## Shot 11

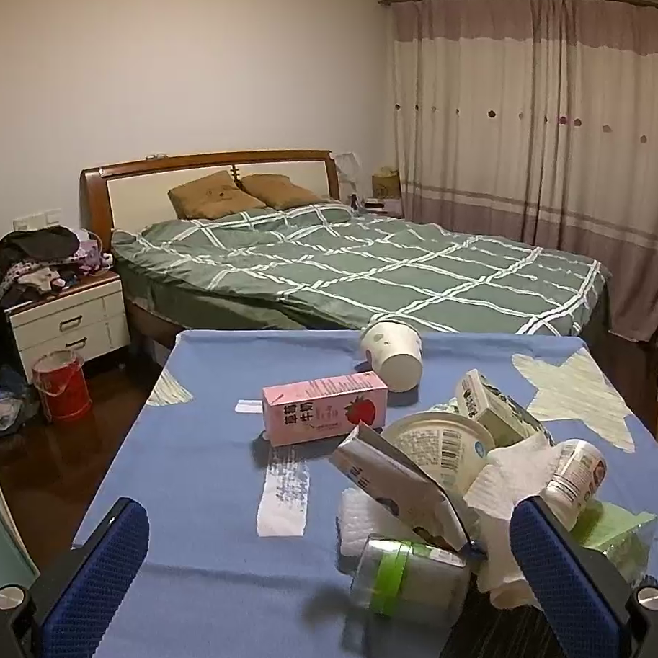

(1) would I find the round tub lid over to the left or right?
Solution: Right.
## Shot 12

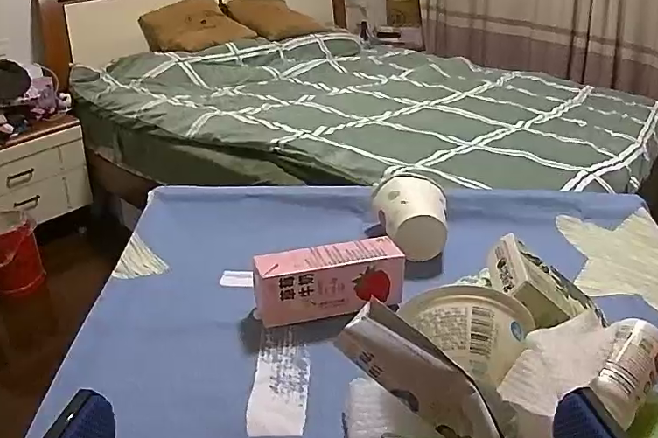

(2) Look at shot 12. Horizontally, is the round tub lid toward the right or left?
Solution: Right.
